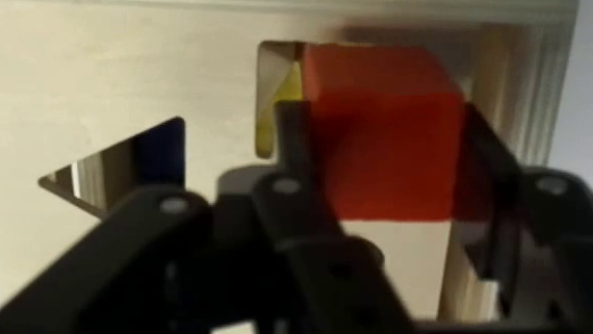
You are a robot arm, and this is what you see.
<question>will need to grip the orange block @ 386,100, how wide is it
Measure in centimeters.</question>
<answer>roughly 3.0 cm</answer>
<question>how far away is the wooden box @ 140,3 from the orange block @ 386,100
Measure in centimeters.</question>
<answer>roughly 6.9 cm</answer>
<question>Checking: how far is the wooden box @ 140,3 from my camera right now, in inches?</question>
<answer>roughly 7.5 in</answer>
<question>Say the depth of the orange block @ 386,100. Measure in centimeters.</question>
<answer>roughly 15.6 cm</answer>
